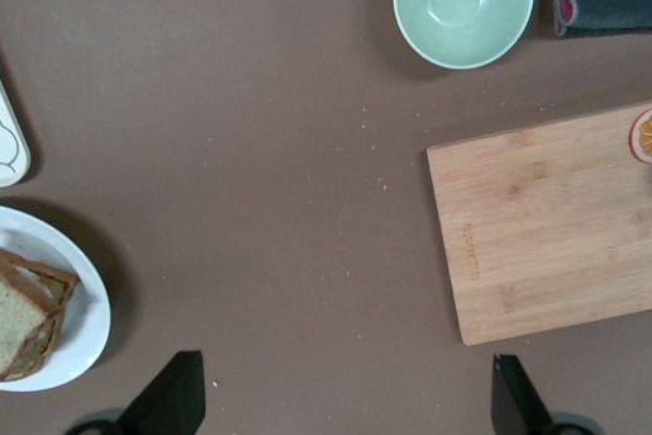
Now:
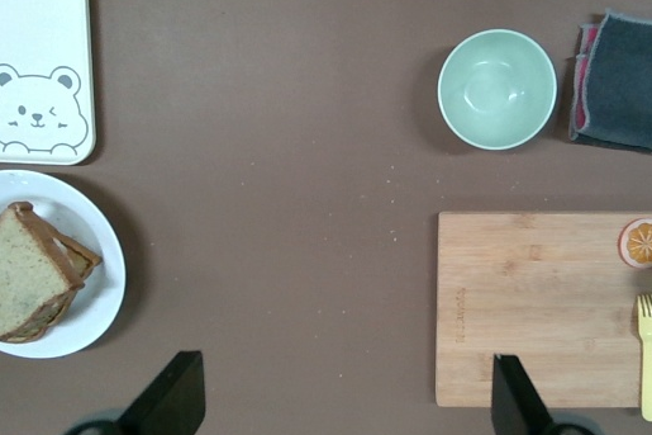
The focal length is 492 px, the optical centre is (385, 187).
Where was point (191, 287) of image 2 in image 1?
[182, 282]
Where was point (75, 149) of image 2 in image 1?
[11, 165]
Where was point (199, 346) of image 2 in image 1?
[203, 342]
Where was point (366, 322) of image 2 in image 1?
[373, 279]
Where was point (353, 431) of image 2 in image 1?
[385, 385]
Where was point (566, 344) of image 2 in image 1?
[588, 258]
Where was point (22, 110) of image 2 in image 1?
out of view
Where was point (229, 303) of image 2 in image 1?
[226, 290]
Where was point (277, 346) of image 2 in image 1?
[288, 322]
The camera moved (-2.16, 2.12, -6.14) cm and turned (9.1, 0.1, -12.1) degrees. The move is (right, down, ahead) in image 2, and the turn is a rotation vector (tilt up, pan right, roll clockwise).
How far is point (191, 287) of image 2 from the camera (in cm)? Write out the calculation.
Match in image 1: (182, 282)
Lens distortion: small
With the camera's turn undone = (182, 282) rotated by (-9.1, -0.1, 12.1) degrees = (149, 318)
Parallax in x = 149 - 191 = -42 px
Pixels from centre = 149 - 385 = -236 px
Depth = (focal length · move right - pixels from centre · move ahead) / parallax = (492 · (-2.16) - (-236) · (-6.14)) / (-42) = (-1062.72 - 1449.04) / (-42) = -2511.76 / (-42) = 59.8 cm
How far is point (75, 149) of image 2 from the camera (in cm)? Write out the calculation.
Match in image 1: (11, 165)
Lens distortion: small
With the camera's turn undone = (11, 165) rotated by (-9.1, -0.1, 12.1) degrees = (17, 165)
Parallax in x = 17 - 75 = -58 px
Pixels from centre = 17 - 385 = -368 px
Depth = (focal length · move right - pixels from centre · move ahead) / parallax = (492 · (-2.16) - (-368) · (-6.14)) / (-58) = (-1062.72 - 2259.52) / (-58) = -3322.24 / (-58) = 57.3 cm
